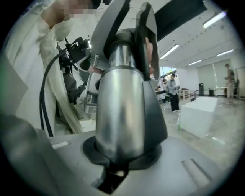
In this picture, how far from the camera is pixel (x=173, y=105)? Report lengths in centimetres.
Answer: 193.3
